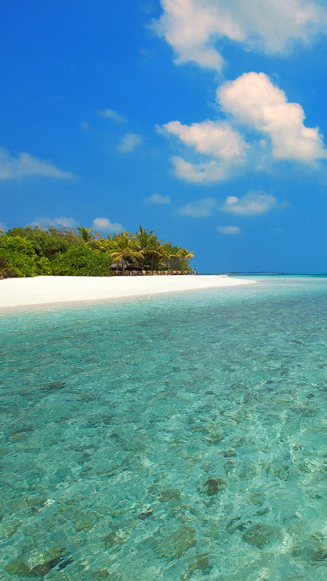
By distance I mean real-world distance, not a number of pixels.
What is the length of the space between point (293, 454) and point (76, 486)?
1716mm

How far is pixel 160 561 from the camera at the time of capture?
166 centimetres

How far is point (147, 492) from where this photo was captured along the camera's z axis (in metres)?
2.16

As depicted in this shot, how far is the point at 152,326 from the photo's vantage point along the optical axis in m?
8.14

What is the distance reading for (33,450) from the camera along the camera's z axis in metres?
2.70

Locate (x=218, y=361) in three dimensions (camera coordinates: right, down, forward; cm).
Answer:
(90, 115, 509)

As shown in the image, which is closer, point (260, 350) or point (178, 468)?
point (178, 468)

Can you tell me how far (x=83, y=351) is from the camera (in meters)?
5.80

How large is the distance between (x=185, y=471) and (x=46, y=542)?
102 centimetres

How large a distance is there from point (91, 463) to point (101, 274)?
1419 inches

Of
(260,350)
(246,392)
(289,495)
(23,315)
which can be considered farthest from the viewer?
(23,315)

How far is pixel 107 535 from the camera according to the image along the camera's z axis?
1.83 m

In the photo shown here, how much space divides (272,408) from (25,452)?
2440 millimetres

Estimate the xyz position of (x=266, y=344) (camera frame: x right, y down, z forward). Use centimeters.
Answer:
(200, 105, 611)

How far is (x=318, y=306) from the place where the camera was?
39.9 feet

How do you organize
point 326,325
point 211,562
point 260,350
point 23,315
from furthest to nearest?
1. point 23,315
2. point 326,325
3. point 260,350
4. point 211,562

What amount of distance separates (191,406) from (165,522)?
5.21 ft

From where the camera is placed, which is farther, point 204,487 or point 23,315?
point 23,315

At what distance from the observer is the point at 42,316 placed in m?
10.0

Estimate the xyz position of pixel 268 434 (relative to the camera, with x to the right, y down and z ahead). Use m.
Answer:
(0.96, 1.32, 2.86)

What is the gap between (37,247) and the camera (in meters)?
31.3

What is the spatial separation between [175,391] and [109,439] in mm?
1234

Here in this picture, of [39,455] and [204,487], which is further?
[39,455]
